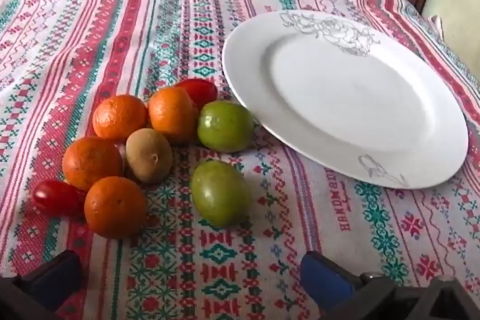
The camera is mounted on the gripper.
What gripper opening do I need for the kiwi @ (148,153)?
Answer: approx. 2.5 centimetres
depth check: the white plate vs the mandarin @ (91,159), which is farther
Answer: the white plate
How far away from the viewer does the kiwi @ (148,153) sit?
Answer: approx. 17.1 centimetres
